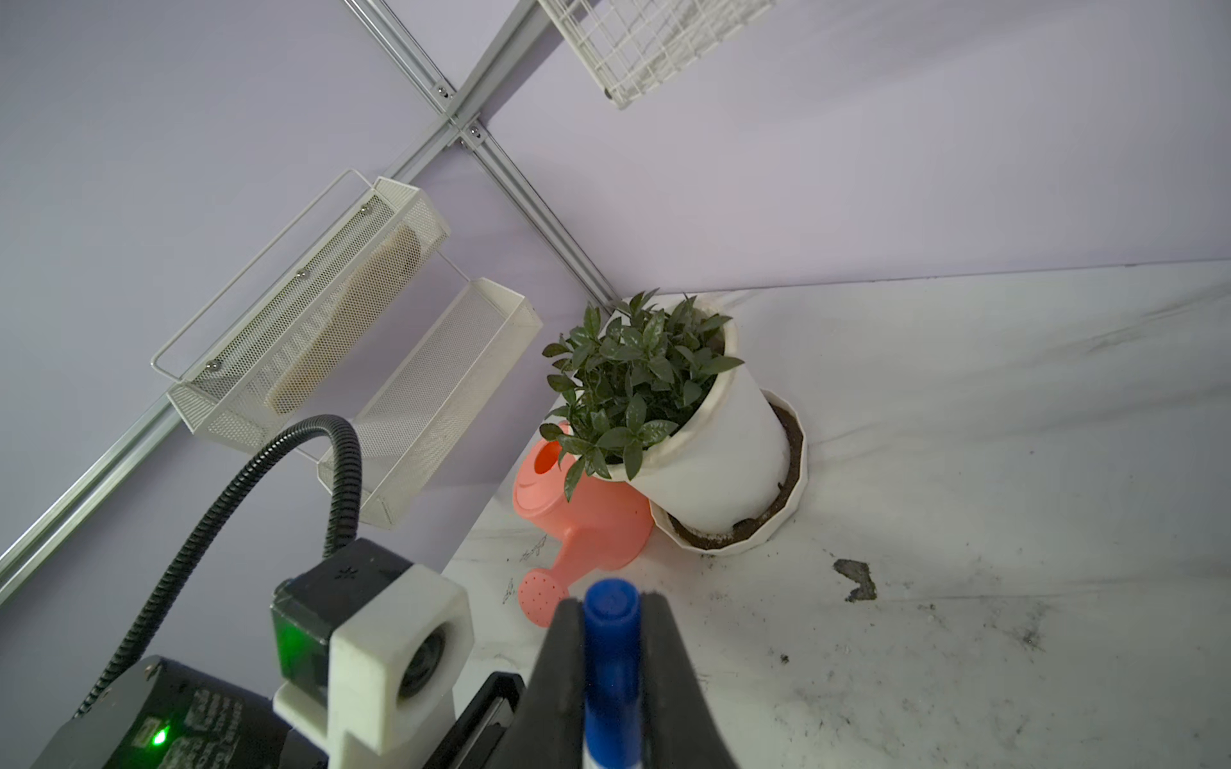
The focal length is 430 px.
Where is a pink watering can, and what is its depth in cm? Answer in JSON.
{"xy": [600, 524], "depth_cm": 40.5}
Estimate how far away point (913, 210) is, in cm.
37.1
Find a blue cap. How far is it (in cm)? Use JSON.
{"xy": [613, 599], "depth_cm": 8.8}
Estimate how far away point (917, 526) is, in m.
0.30
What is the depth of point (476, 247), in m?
0.69
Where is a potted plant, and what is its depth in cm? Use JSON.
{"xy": [703, 402], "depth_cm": 29.9}
